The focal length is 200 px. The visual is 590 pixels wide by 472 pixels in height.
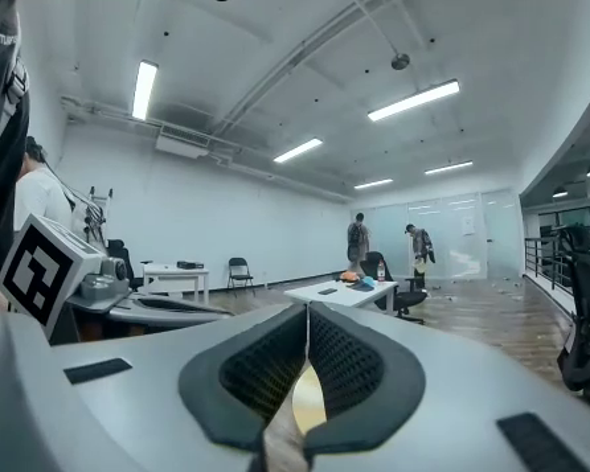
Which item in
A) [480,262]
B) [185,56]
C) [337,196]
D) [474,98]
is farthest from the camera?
[337,196]

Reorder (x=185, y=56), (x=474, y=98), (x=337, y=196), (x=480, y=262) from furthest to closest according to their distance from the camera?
1. (x=337, y=196)
2. (x=480, y=262)
3. (x=474, y=98)
4. (x=185, y=56)

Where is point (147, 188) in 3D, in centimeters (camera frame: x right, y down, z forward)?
(-298.9, -86.3, 349.6)

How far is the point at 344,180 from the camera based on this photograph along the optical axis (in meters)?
6.46

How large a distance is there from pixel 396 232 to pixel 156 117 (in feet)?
22.73

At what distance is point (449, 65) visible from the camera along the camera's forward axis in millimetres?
1831

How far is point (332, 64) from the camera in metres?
2.24

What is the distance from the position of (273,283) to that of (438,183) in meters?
5.53

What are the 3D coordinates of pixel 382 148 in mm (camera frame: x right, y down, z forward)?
(2446, -2387, 4895)

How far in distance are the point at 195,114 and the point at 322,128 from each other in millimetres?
2702

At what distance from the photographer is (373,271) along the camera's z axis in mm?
2702

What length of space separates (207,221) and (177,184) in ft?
3.34

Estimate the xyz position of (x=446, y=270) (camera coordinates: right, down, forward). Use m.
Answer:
(4.141, 1.081, 4.731)

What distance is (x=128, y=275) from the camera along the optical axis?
9.416 feet

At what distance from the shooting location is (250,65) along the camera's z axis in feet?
6.93

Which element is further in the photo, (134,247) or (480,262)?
(480,262)

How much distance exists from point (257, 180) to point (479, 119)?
18.436 ft

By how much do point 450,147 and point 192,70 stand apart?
6182 mm

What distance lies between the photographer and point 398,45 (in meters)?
1.73

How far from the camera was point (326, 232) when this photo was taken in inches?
260.97

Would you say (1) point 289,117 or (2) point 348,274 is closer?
(2) point 348,274

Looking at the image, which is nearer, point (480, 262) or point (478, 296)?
point (478, 296)

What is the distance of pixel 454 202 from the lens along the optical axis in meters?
4.60
